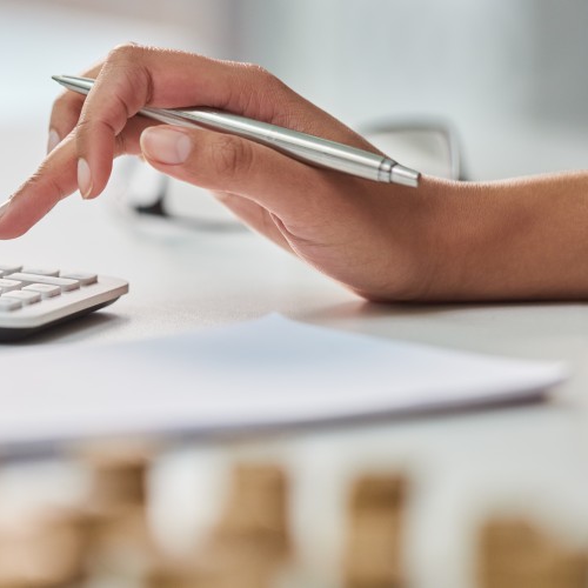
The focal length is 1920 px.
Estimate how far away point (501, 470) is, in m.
0.49
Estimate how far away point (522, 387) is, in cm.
52.9
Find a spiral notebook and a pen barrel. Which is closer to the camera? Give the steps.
Spiral notebook: pixel (127, 386), depth ≈ 52.8 cm
Pen barrel: pixel (275, 139), depth ≈ 65.9 cm
Depths: 52.8 < 65.9
Closer: spiral notebook
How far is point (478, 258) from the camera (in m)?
0.68
